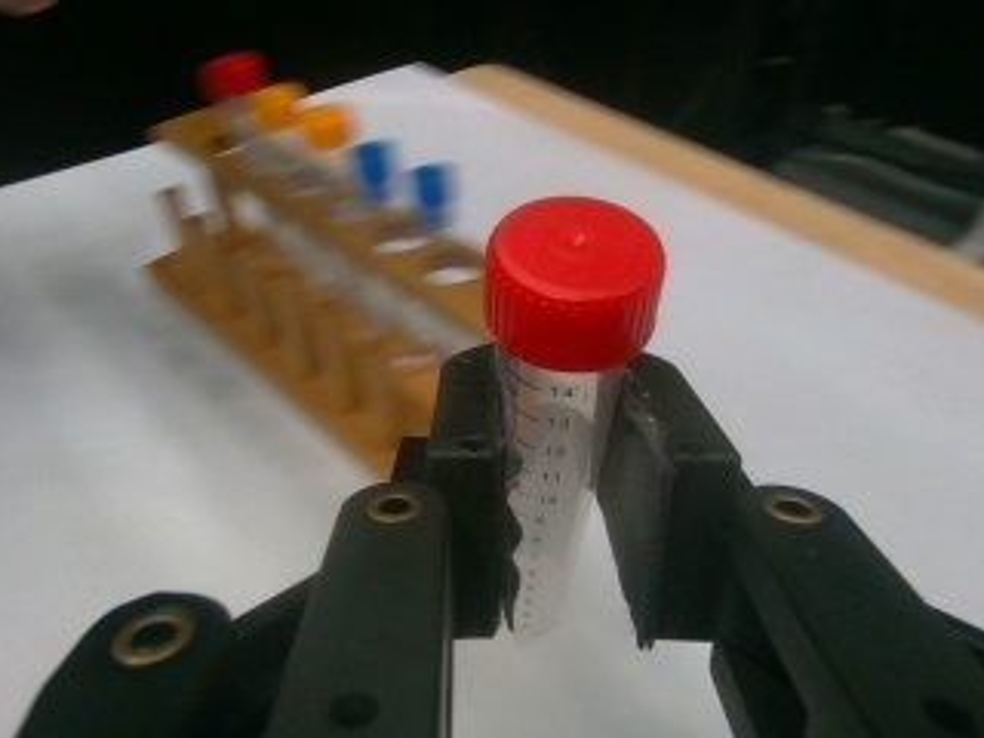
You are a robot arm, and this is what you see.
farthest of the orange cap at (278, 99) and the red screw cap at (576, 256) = the orange cap
